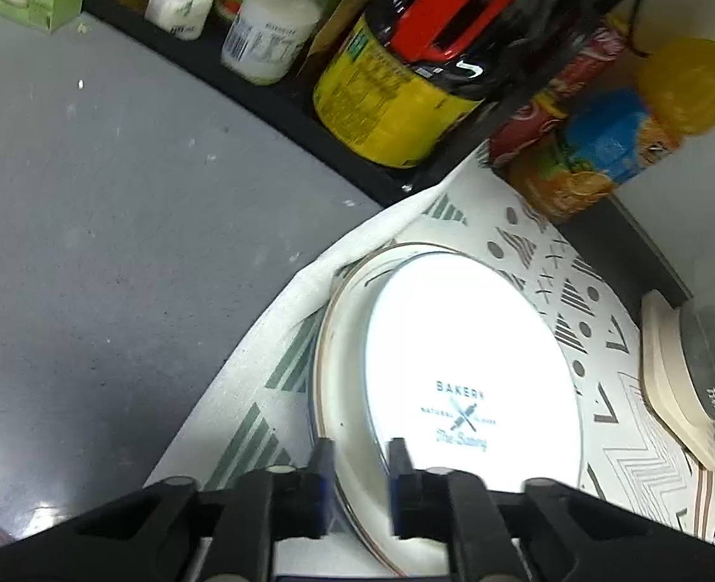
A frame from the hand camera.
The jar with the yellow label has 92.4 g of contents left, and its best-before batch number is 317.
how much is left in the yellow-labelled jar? There are 92.4 g of contents left in it.
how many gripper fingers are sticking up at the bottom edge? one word Two
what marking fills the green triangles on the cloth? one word Stripes
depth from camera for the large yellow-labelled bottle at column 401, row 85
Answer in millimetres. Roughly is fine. 258 mm.
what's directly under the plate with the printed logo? Another plate with a brown rim is under it.
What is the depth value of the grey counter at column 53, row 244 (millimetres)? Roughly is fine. 210 mm.
